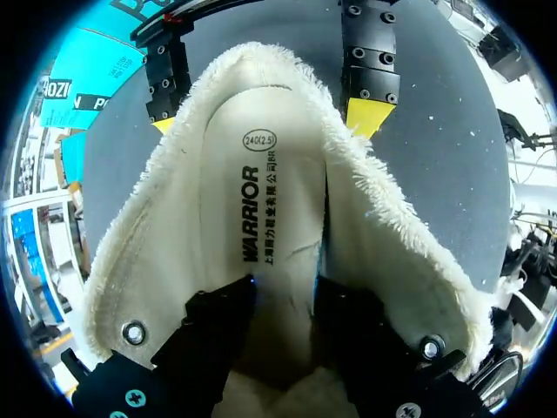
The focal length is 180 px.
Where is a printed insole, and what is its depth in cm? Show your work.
Position in the image: (262, 187)
Opposite edges: (201, 235), (321, 238)
Apparent span = sqrt((321 - 201)**2 + (238 - 235)**2) = 120 px
True span ~ 6.6 cm
Depth = focal length * true span / apparent span = 180 * 6.6 / 120 = 9.9 cm
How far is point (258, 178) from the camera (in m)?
0.095
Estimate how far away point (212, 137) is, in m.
0.090
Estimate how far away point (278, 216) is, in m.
0.097
